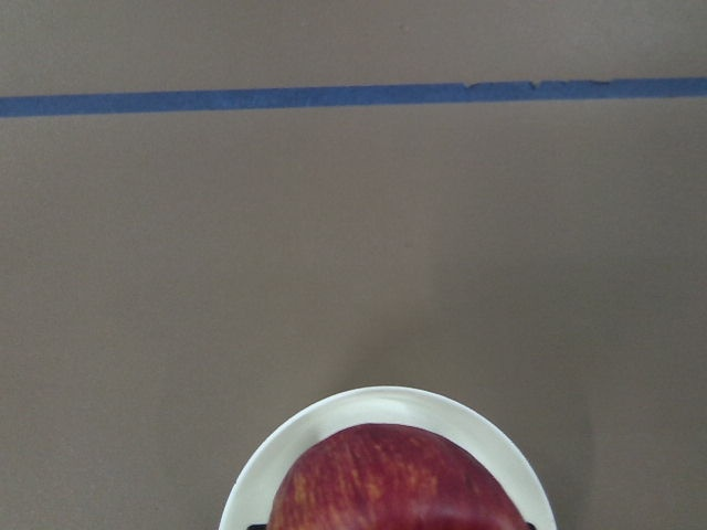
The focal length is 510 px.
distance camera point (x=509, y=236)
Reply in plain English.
Along the camera's viewing axis, point (x=509, y=236) is 23.4 cm out.
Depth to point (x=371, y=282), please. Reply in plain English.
From the lens, point (x=371, y=282) is about 23.1 cm away.
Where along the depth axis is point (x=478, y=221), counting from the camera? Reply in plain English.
Looking through the camera, point (x=478, y=221) is about 23.5 cm away.
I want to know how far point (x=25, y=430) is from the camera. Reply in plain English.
The z-distance from the camera to point (x=25, y=430) is 22.3 cm.
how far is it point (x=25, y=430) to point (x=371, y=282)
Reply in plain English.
Measured point to point, point (x=25, y=430) and point (x=371, y=282) are 16.4 cm apart.
